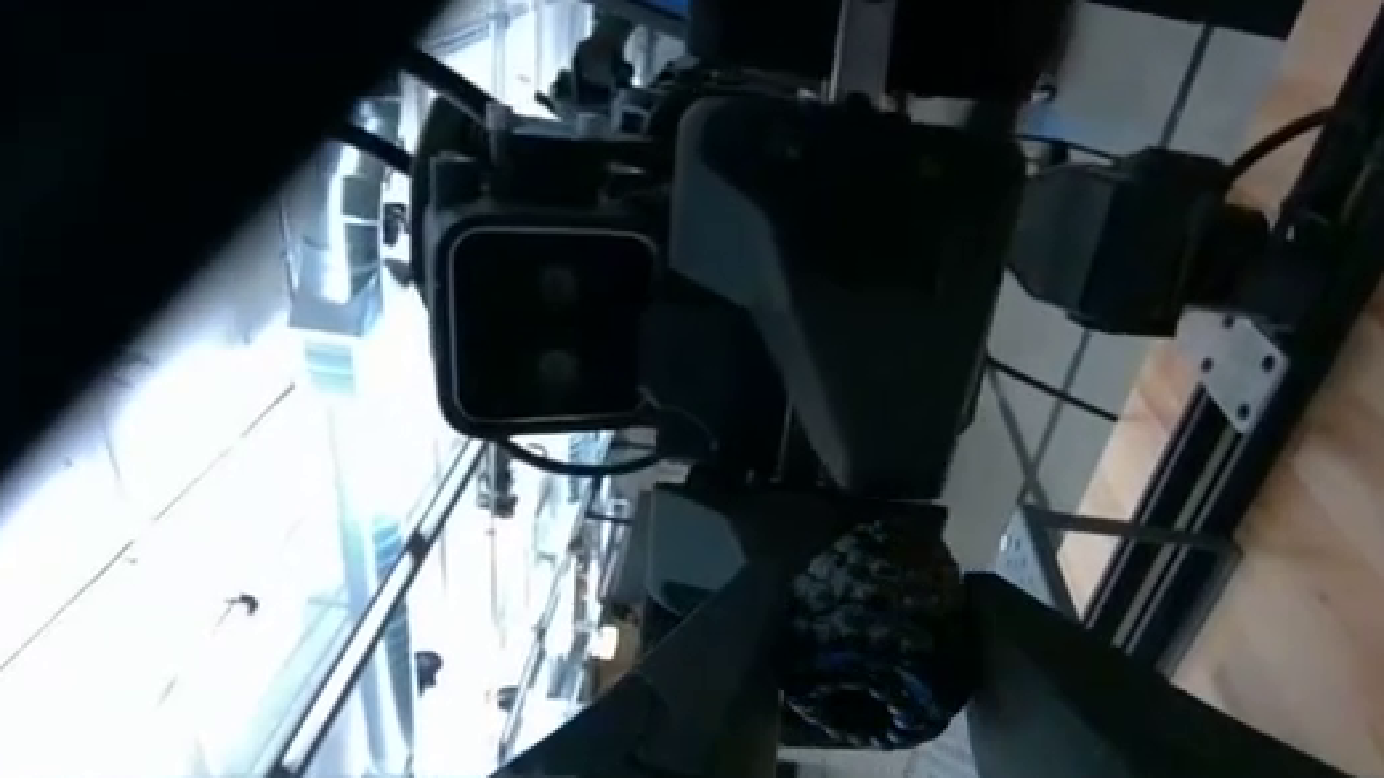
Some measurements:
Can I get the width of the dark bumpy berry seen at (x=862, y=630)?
1.9 centimeters.

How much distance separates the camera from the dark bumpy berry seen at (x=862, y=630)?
8.9 centimeters.

